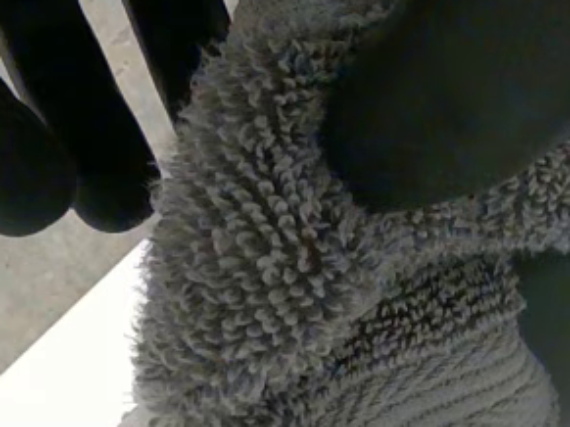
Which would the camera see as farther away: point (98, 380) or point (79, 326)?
Point (79, 326)
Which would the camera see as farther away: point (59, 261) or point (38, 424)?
Point (59, 261)
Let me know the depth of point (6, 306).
65.7 centimetres
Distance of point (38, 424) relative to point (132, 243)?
20.5 centimetres
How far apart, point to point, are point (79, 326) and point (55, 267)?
7.3 centimetres
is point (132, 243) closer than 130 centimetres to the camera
Yes
